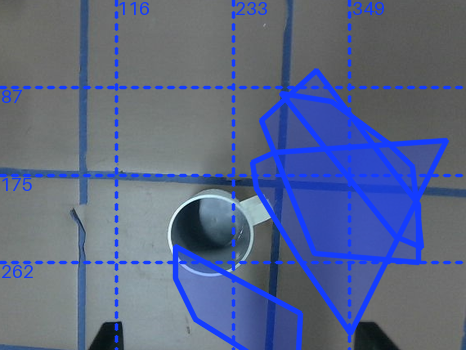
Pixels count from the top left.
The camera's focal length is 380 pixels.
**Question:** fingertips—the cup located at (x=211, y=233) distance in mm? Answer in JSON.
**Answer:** {"value_mm": 251}

